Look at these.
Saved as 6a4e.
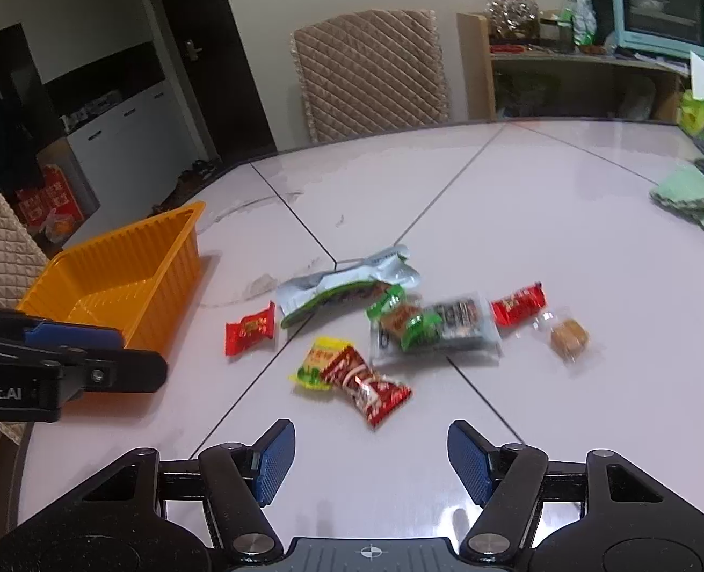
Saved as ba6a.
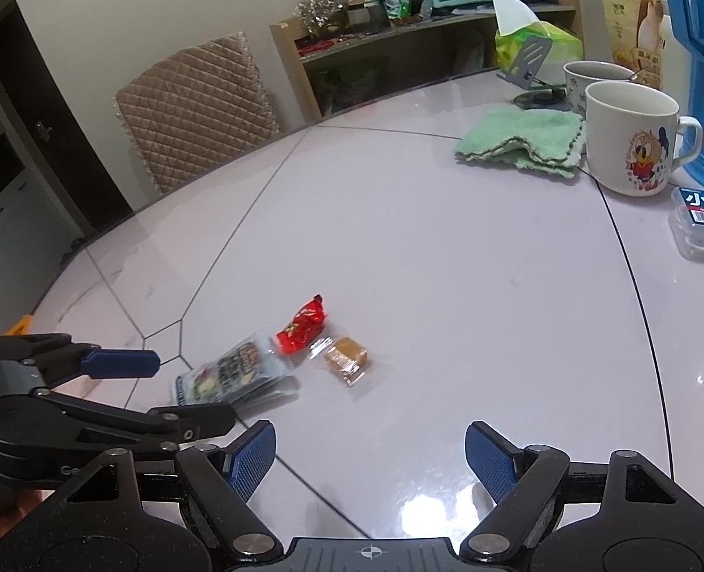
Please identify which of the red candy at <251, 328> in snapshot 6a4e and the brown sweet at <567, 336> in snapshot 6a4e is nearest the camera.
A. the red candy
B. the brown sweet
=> B
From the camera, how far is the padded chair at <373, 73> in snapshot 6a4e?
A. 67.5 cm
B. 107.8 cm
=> B
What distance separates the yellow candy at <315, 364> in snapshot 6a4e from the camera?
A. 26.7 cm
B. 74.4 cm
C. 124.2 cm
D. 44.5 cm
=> A
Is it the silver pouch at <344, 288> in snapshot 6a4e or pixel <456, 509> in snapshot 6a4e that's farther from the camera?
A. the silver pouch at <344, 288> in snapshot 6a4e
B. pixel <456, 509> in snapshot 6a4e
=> A
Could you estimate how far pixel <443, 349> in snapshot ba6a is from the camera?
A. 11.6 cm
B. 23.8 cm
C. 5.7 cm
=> B
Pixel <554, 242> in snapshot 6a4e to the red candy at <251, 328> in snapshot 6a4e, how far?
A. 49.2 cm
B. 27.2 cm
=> B
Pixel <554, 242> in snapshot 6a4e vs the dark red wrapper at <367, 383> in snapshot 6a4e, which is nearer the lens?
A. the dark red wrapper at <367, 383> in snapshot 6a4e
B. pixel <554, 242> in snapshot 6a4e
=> A
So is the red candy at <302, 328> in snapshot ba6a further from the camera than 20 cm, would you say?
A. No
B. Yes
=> B
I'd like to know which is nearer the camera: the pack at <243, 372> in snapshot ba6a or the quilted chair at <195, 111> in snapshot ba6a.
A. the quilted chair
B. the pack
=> B
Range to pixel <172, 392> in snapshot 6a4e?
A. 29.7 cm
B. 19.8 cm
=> A
